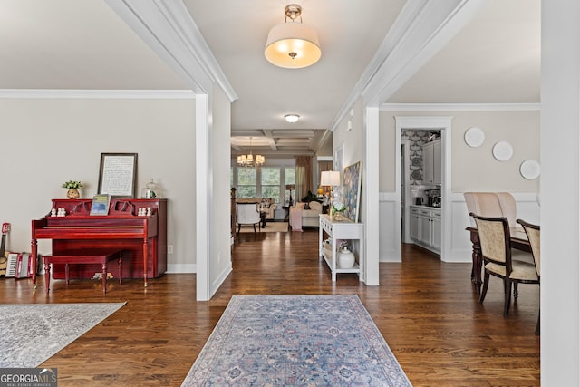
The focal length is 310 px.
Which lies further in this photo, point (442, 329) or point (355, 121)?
point (355, 121)

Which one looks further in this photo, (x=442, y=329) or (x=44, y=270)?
(x=44, y=270)

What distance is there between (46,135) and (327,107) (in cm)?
411

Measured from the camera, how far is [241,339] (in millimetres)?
2338

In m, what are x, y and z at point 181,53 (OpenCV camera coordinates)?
(-0.87, -1.13, 2.49)

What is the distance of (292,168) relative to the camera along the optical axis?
476 inches

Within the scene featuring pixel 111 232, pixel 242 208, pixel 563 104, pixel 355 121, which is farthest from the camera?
pixel 242 208

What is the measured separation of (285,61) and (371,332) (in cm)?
232

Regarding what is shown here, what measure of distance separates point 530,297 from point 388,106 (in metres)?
3.19

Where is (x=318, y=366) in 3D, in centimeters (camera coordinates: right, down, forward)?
(18, 110, 197)

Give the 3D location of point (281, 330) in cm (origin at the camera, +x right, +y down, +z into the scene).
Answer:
(-7, 110, 248)

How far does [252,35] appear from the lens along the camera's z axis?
2750 millimetres

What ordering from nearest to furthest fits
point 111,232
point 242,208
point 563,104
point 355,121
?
point 563,104
point 111,232
point 355,121
point 242,208

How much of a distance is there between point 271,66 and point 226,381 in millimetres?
2984

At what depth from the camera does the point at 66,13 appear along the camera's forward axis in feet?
7.79

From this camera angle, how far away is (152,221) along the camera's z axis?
3895 mm

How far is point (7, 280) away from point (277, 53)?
4.40m

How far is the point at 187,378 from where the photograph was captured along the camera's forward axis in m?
1.85

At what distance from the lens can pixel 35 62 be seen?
328 centimetres

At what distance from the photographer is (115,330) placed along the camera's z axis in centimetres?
252

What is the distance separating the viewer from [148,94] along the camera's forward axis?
4270mm

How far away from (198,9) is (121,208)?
279 centimetres

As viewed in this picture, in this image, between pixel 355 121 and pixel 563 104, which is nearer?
pixel 563 104
